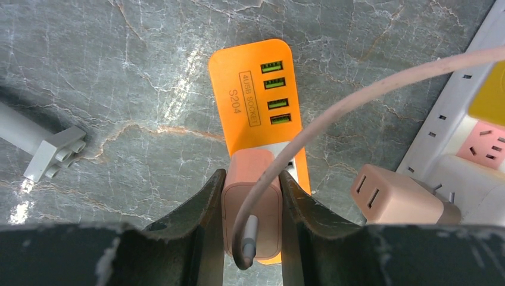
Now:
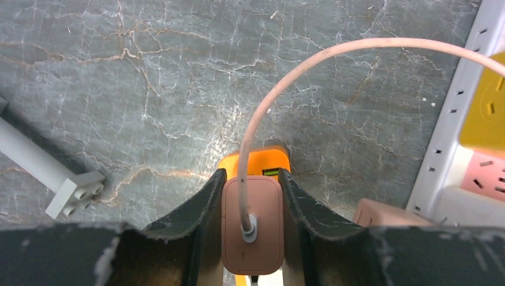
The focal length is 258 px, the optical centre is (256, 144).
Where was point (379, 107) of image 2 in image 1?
[391, 65]
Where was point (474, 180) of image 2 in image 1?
[470, 147]
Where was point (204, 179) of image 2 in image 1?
[200, 136]
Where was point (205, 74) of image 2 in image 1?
[199, 14]
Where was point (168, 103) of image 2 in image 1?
[154, 49]
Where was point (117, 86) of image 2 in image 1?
[86, 23]
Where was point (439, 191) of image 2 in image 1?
[436, 157]
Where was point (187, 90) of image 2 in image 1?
[177, 34]
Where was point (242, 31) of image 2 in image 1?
out of view
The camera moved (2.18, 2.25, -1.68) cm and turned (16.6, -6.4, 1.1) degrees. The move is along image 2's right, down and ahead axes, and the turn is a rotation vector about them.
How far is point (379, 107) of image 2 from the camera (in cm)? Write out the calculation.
Same point in image 1: (391, 65)
Lens distortion: small
Corrected for the turn = (391, 65) rotated by (-16.6, 6.4, -1.1) degrees = (422, 137)
Shift in x = 422 − 379 = 43 px
Pixels from centre = 422 − 256 = 166 px
Depth = (focal length × move right − pixels from centre × move ahead) ÷ shift = (258 × 2.18 − 166 × (-1.68)) ÷ 43 = (562.44 − (-278.88)) ÷ 43 = 841.32 ÷ 43 = 19.6 cm
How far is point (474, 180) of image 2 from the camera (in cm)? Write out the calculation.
Same point in image 1: (470, 147)
Lens distortion: small
Corrected for the turn = (470, 147) rotated by (-16.6, 6.4, -1.1) degrees = (537, 224)
Shift in x = 537 − 474 = 63 px
Pixels from centre = 537 − 256 = 281 px
Depth = (focal length × move right − pixels from centre × move ahead) ÷ shift = (258 × 2.18 − 281 × (-1.68)) ÷ 63 = (562.44 − (-472.08)) ÷ 63 = 1034.52 ÷ 63 = 16.4 cm
